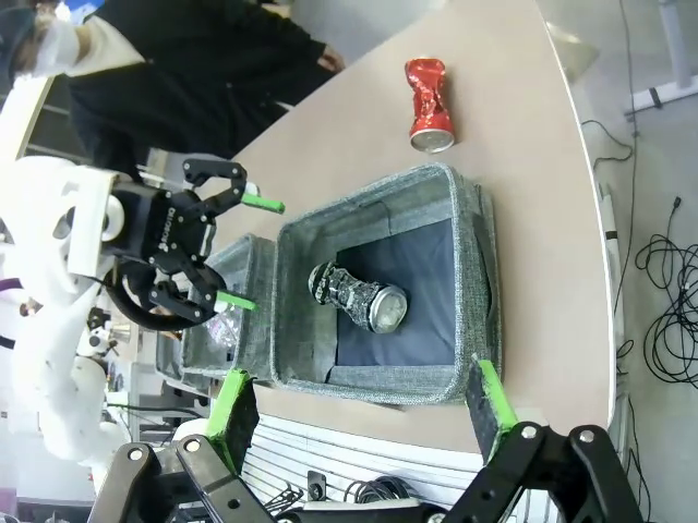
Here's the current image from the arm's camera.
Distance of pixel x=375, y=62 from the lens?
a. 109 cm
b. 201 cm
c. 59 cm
c
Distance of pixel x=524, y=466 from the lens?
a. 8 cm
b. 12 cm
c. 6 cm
a
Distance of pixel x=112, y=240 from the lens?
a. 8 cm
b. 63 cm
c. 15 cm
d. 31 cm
d
